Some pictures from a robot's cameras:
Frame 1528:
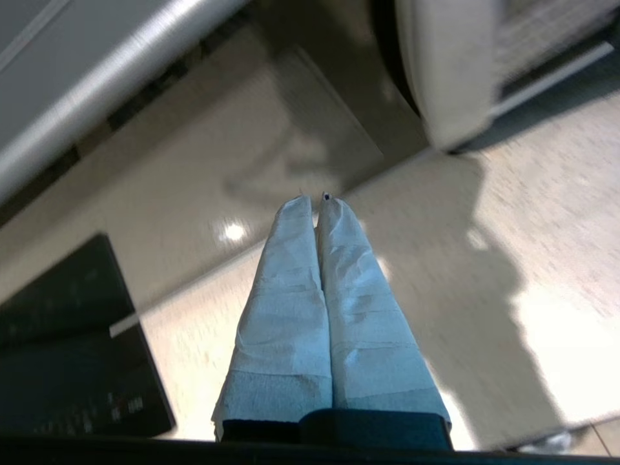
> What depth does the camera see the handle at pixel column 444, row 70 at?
approx. 19.5 cm
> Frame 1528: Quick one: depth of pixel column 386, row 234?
approx. 36.8 cm
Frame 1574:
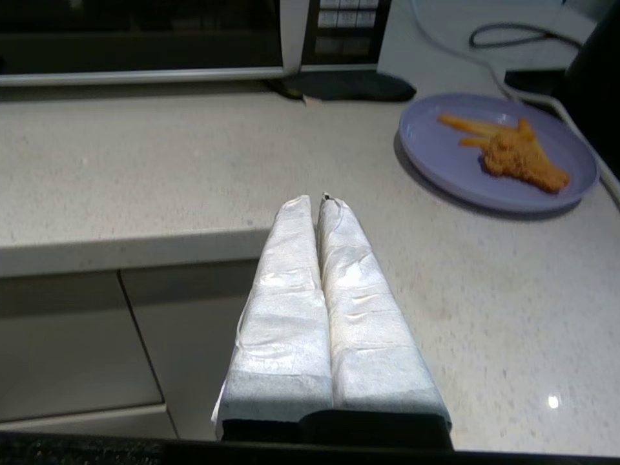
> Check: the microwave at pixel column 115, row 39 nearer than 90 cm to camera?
yes
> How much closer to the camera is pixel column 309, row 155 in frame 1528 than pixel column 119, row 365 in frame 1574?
7.3 cm
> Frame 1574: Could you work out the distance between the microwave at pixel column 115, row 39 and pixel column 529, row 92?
approx. 53.8 cm
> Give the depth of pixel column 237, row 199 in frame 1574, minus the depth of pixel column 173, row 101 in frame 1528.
-5.8 cm
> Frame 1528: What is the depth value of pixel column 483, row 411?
approx. 33.7 cm
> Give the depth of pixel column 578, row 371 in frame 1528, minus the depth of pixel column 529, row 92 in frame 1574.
-28.0 cm
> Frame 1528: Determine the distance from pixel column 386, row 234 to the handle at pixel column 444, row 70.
approx. 18.9 cm
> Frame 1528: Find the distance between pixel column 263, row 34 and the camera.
approx. 40.7 cm
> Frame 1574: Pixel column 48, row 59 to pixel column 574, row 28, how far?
approx. 86.3 cm
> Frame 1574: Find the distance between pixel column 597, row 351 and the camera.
approx. 31.6 cm
